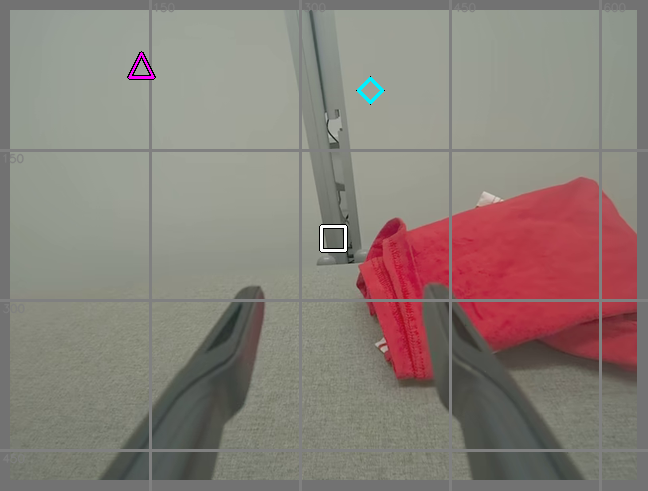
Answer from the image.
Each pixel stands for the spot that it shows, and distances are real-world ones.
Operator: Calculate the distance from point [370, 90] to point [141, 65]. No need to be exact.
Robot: Around 15 inches.
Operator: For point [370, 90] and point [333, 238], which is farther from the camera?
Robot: Point [333, 238].
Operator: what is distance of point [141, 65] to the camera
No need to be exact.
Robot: Around 25 inches.
